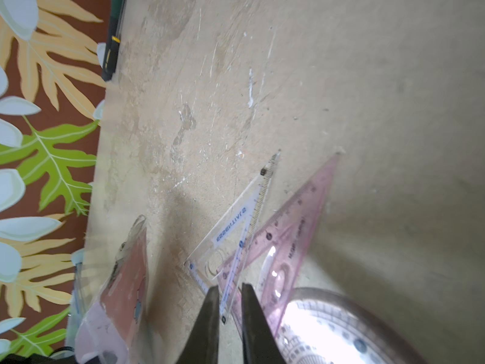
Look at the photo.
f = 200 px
**Is the protractor at (331, 328) on the gripper's right or left side?**
right

**how far is the hand from the pink set square at (287, 232) at the finger tips**
about 48 mm

**What's the z-distance of the protractor at (331, 328) from the camera?**
about 100 mm

